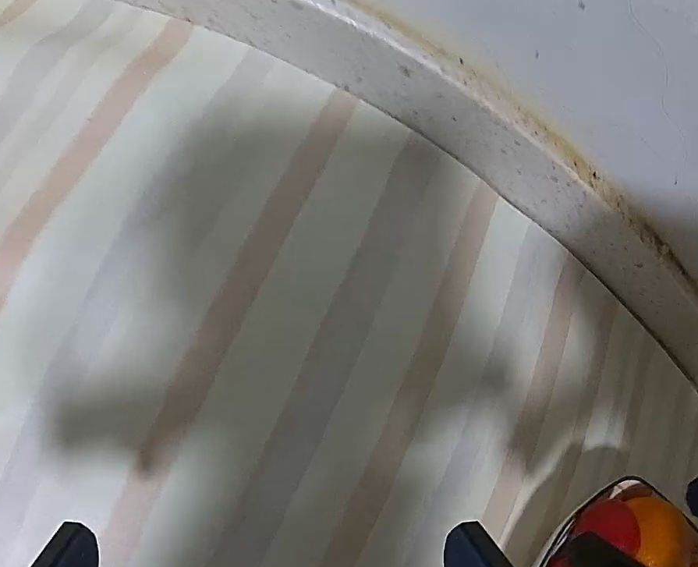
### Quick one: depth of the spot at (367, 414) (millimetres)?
About 168 millimetres.

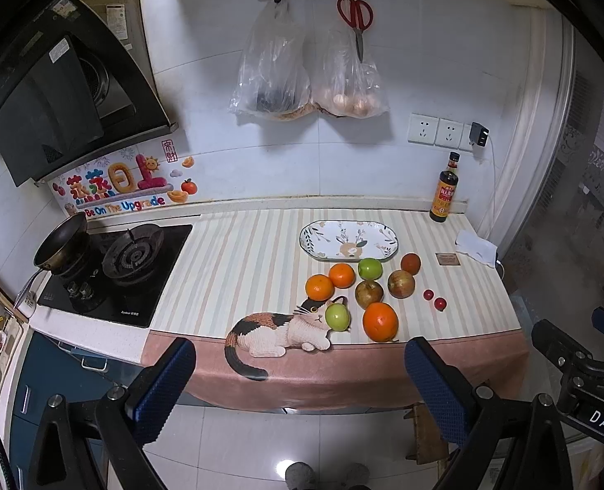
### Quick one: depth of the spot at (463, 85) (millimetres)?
About 487 millimetres.

